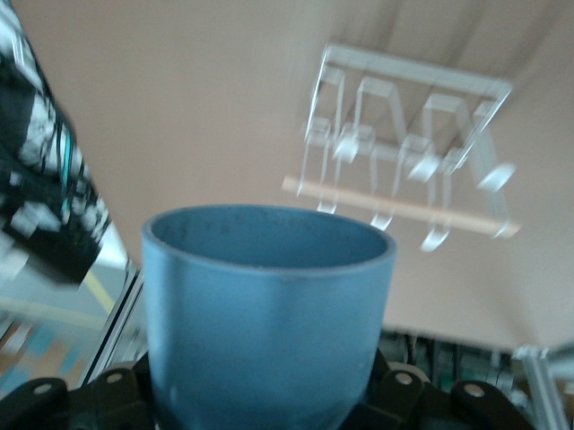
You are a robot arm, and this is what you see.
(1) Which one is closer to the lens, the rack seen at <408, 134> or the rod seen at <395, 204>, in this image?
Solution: the rod
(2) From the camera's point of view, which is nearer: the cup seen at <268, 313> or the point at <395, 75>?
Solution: the cup seen at <268, 313>
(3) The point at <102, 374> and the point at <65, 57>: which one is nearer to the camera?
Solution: the point at <102, 374>
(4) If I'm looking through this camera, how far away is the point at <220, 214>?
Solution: 15.4 cm
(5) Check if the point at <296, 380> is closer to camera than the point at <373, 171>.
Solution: yes
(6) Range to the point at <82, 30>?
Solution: 45.1 cm
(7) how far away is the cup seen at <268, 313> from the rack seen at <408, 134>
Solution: 46.1 cm
